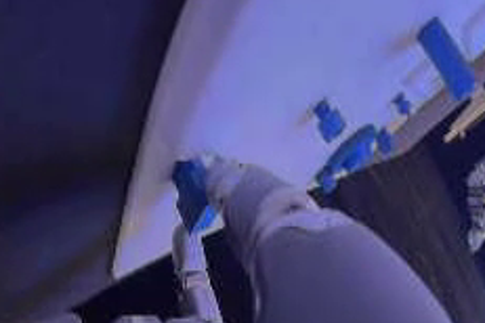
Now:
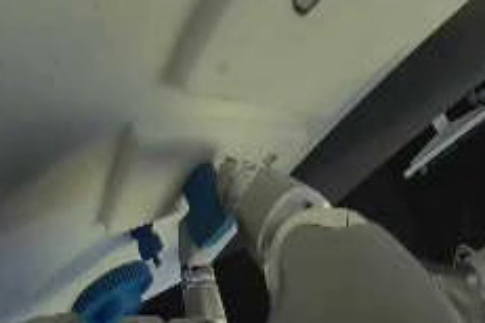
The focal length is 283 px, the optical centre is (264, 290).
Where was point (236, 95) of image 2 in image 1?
[469, 41]
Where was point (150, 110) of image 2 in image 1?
[453, 37]
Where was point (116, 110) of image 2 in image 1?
[452, 32]
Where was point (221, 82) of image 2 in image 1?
[472, 35]
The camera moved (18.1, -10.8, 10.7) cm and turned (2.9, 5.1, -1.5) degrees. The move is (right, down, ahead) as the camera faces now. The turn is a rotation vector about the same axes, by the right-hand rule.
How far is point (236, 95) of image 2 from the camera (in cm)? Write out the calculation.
In image 1: (469, 41)
Lens distortion: too large to triangulate
Depth by eye ≈ 9.3 cm
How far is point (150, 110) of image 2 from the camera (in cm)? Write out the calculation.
In image 1: (453, 37)
Lens distortion: too large to triangulate
Depth by eye ≈ 8.0 cm
